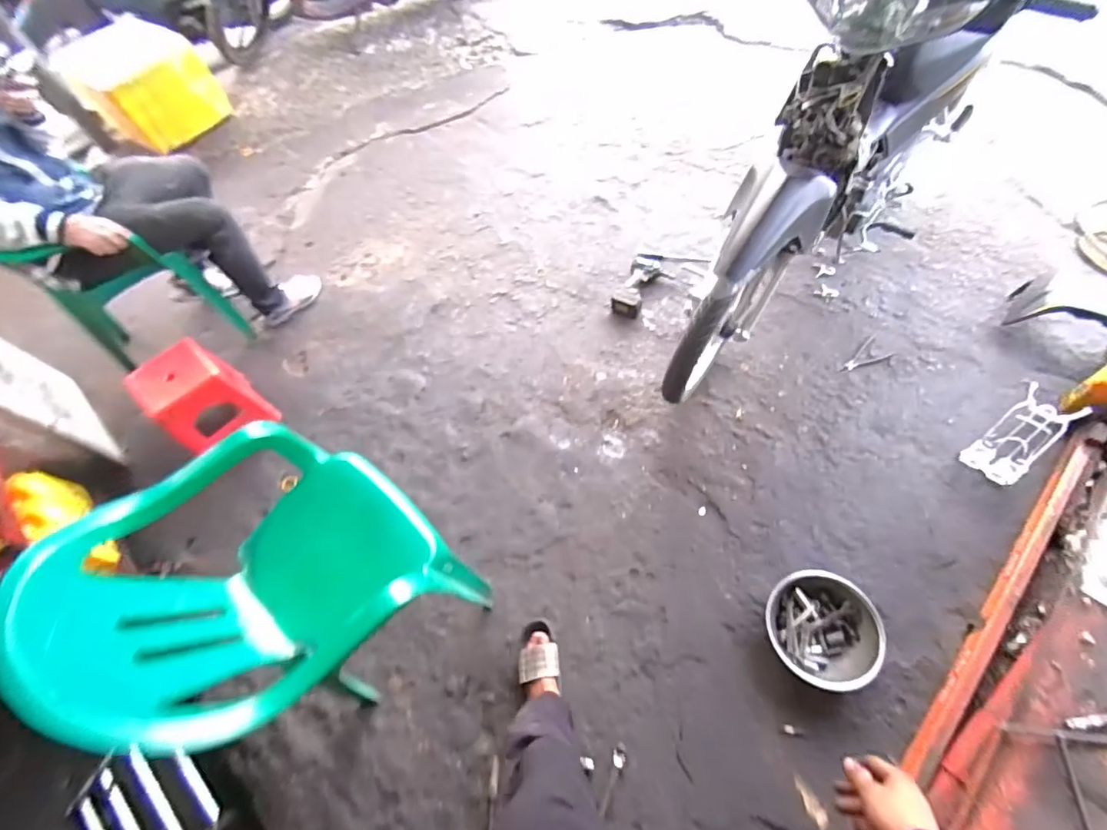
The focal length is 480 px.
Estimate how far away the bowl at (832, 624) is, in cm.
123.2
